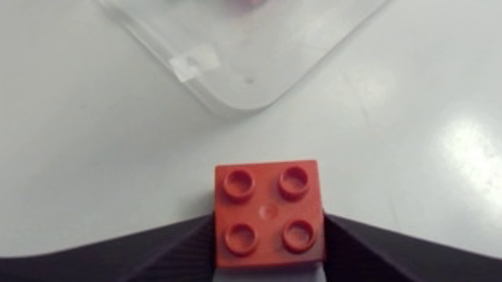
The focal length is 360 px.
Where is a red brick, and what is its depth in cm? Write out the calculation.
Pixel: (271, 209)
Opposite edges: (213, 218), (323, 212)
Size in pixels = √((323 - 213)² + (218 - 212)²) = 110 px
True size ≈ 3.1 cm
Distance from the camera = focal length × true size / size in pixels = 360 × 3.1 / 110 = 10.1 cm
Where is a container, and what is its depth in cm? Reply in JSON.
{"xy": [300, 26], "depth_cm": 16.2}
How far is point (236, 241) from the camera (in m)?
0.095
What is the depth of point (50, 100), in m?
0.146
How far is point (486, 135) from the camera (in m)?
0.134
